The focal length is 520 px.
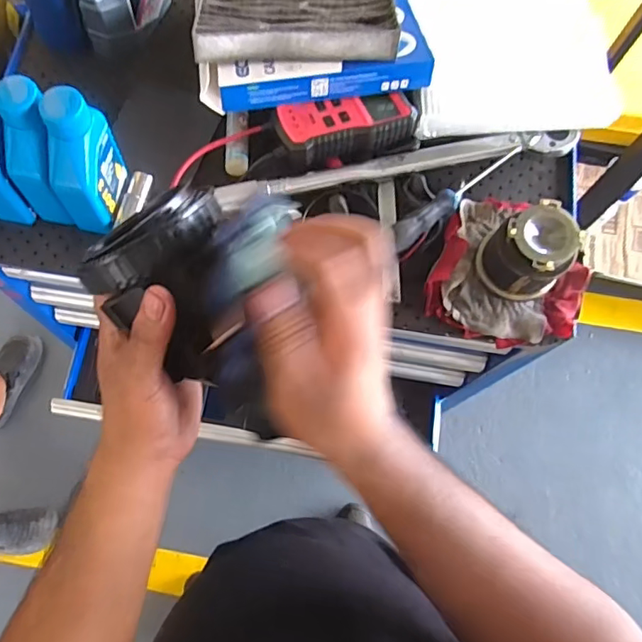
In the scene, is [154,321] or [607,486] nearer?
[154,321]

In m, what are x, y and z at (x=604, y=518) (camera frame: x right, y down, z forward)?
(0.749, 0.538, 1.452)

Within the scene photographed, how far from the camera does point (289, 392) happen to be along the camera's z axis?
0.276m

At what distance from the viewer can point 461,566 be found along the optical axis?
313 millimetres

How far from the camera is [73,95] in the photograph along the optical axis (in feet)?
1.505

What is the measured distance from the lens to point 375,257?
0.294 metres

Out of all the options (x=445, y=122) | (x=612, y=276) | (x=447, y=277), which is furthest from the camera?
(x=612, y=276)

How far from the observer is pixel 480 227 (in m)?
0.585

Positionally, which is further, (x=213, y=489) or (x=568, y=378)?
(x=568, y=378)

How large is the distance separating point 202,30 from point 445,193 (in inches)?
11.86

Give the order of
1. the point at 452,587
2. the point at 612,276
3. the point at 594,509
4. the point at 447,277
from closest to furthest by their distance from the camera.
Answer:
the point at 452,587 → the point at 447,277 → the point at 594,509 → the point at 612,276

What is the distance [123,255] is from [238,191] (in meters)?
0.292

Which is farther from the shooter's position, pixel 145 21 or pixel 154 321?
pixel 145 21

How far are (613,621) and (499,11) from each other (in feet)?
2.151

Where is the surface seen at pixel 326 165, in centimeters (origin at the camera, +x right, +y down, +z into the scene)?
(0.1, -17.1, 59.7)

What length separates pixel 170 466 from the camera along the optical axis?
0.338 metres

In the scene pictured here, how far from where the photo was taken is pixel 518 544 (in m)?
0.333

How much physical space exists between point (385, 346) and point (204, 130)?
1.407ft

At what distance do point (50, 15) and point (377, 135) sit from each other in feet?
1.374

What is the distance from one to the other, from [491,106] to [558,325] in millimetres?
271

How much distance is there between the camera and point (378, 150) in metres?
0.598

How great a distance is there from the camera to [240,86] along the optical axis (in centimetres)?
56.4

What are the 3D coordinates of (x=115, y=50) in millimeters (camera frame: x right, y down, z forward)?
(-265, -340, 656)
